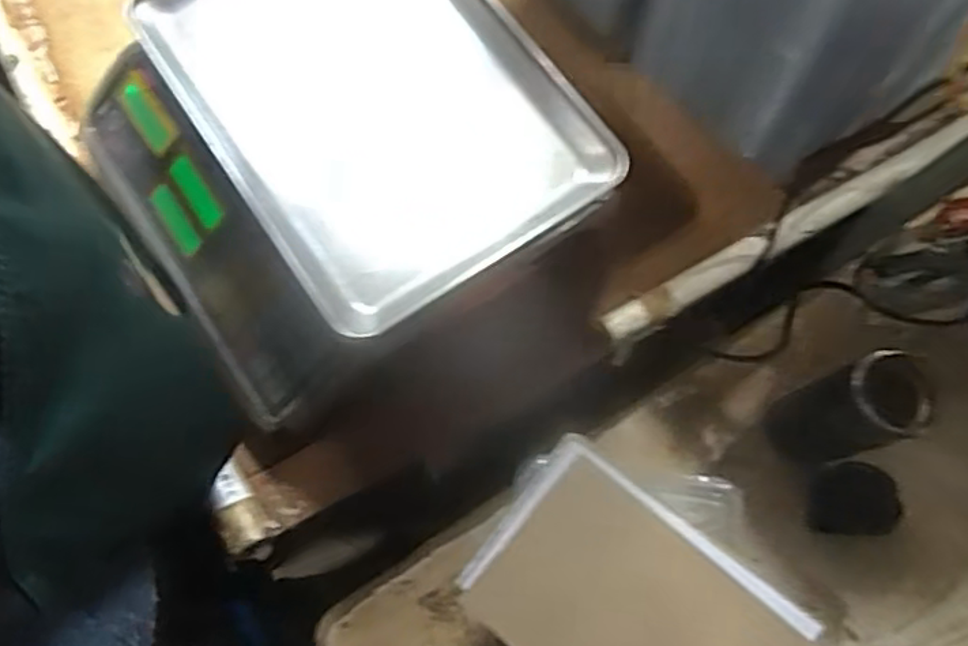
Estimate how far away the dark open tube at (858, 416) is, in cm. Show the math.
Edges: (768, 439), (929, 382)
Actual size ~ 13.4 cm
Size in the image = sqrt((929 - 768)**2 + (439 - 382)**2) = 171 px
Focal length ~ 760 px
Distance from the camera = focal length * actual size / size in the image = 760 * 13.4 / 171 = 59.6 cm
